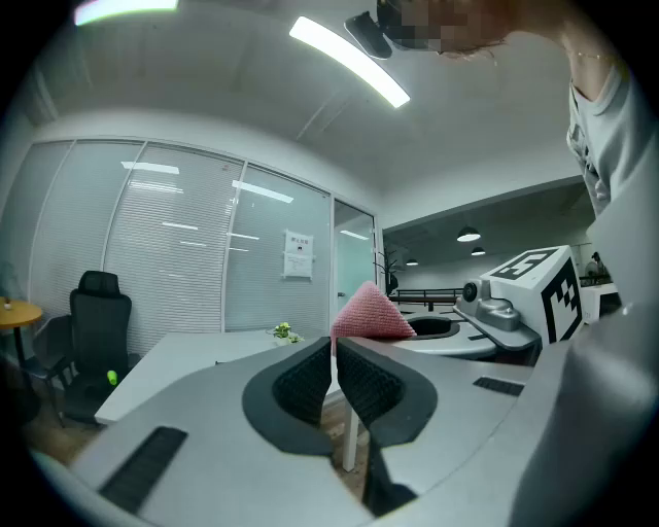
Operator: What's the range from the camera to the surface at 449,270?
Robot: ~3.31 m
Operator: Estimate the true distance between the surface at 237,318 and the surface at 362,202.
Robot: ~2.20 m
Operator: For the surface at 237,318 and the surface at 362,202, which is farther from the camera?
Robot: the surface at 362,202
